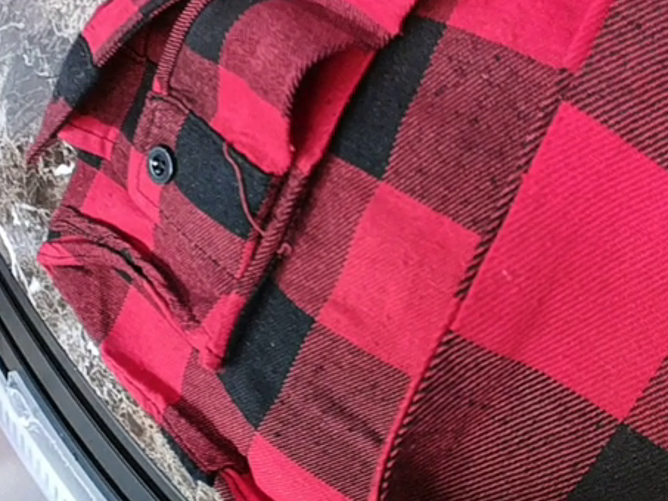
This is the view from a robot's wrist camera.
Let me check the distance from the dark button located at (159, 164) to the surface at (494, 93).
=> 0.100m
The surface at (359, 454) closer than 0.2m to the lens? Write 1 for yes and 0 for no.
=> 1
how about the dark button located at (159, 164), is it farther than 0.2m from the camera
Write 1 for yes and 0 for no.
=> 0
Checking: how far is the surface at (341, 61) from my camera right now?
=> 0.115m
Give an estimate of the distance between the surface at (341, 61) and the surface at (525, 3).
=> 0.045m
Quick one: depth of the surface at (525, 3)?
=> 0.095m
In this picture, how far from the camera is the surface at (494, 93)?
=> 0.101m
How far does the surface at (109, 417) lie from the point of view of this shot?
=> 0.205m
